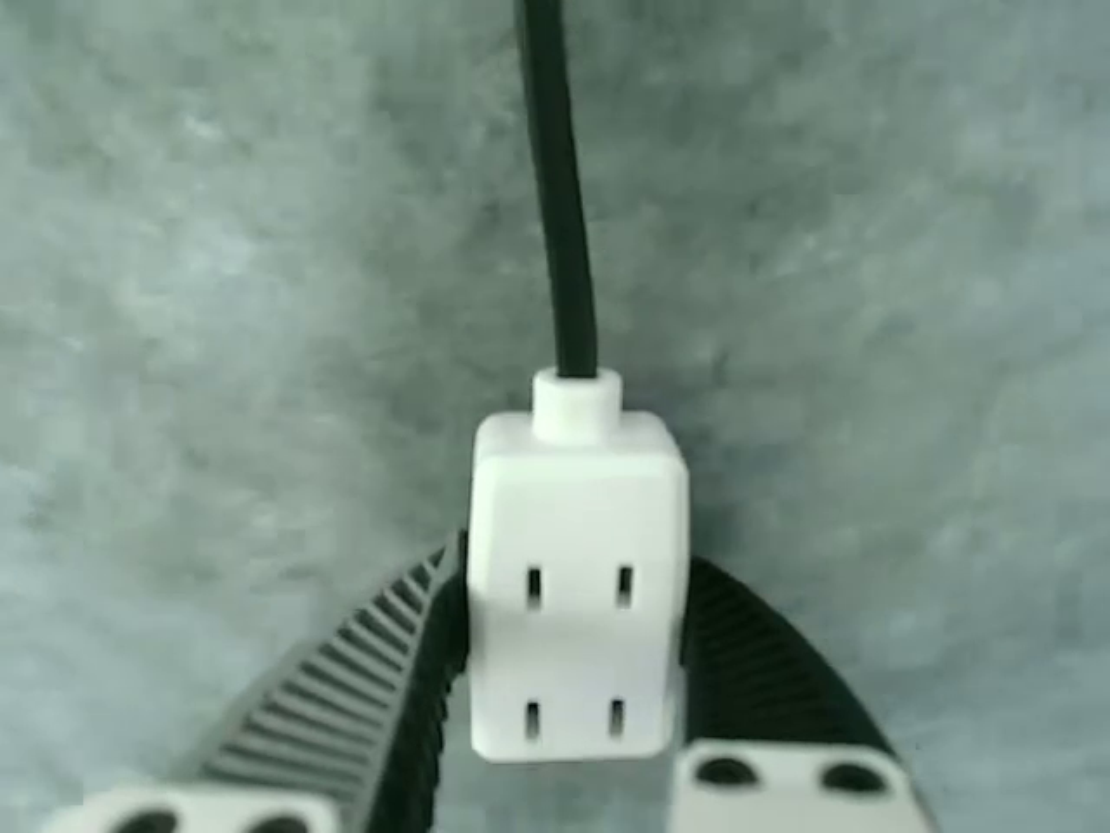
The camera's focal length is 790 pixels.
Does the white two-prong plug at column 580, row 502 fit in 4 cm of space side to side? yes
